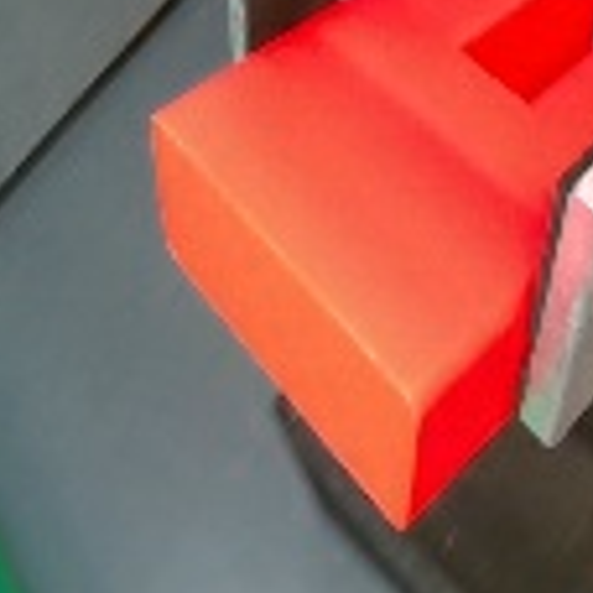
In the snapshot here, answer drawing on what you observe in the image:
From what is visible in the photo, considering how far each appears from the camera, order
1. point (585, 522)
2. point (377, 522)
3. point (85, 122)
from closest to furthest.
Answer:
1. point (377, 522)
2. point (585, 522)
3. point (85, 122)

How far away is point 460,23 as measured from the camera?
0.546 ft

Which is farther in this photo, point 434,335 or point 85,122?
point 85,122

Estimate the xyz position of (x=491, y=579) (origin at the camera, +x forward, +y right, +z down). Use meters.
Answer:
(0.281, 0.070, 0.076)

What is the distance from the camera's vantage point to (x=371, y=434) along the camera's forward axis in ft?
0.414

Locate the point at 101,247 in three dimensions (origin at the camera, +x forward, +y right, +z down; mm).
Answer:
(391, -90, -16)

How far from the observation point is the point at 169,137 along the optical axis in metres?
0.149

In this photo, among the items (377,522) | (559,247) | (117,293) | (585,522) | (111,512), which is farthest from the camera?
(117,293)

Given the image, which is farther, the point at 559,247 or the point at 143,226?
the point at 143,226

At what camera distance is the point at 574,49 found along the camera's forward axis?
191 millimetres

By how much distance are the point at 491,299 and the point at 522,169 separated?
24 millimetres

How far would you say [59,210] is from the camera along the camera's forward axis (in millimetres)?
406

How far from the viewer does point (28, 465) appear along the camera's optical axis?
1.162 ft

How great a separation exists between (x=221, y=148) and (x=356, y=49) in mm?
33

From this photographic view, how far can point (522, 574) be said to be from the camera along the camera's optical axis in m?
0.279

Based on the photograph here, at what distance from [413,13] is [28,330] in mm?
264

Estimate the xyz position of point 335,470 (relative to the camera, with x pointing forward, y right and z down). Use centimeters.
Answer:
(25.2, 1.2, 4.1)

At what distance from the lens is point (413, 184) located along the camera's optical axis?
0.140 meters

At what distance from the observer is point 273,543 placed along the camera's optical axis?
31.4 cm

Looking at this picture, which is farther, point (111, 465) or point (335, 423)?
point (111, 465)

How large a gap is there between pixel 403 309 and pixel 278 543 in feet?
0.666

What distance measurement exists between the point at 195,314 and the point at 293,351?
0.230 metres

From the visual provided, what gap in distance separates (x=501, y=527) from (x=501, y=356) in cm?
17.4
